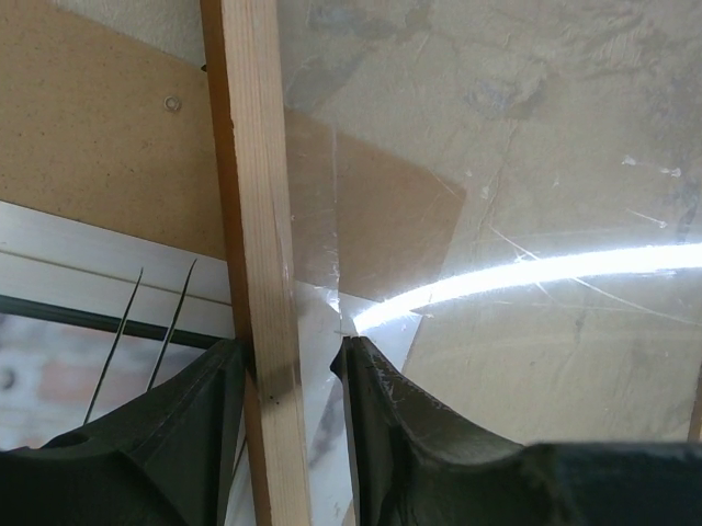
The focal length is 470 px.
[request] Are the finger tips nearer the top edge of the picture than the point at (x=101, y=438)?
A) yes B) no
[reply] A
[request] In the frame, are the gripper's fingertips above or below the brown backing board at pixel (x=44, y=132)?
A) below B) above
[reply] A
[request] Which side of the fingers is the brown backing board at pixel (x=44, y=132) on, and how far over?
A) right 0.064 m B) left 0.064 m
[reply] B
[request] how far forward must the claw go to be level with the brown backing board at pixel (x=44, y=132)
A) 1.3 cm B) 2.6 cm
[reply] B
